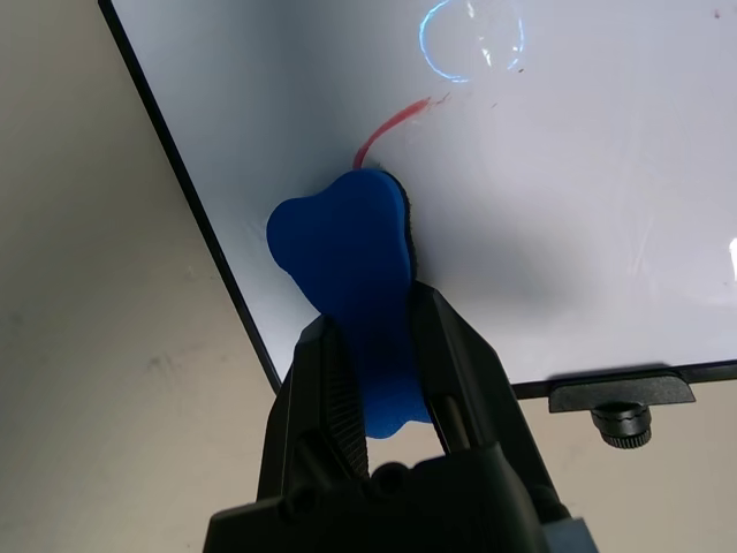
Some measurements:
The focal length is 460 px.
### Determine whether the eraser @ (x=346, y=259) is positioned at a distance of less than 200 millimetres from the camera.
yep

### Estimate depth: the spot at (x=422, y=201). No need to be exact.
138 millimetres

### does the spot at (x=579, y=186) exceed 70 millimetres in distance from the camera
yep

